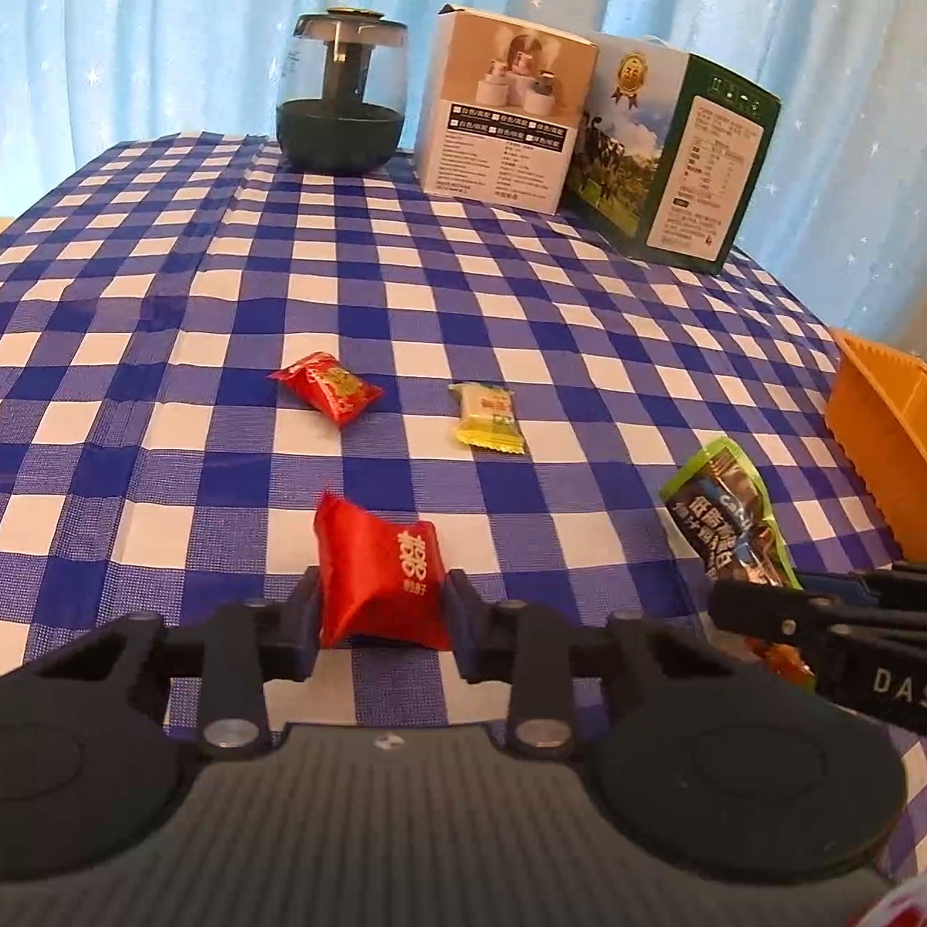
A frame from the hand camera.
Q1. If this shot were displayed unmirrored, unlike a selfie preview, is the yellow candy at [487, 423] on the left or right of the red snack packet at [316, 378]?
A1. right

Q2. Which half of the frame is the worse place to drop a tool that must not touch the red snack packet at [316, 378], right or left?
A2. left

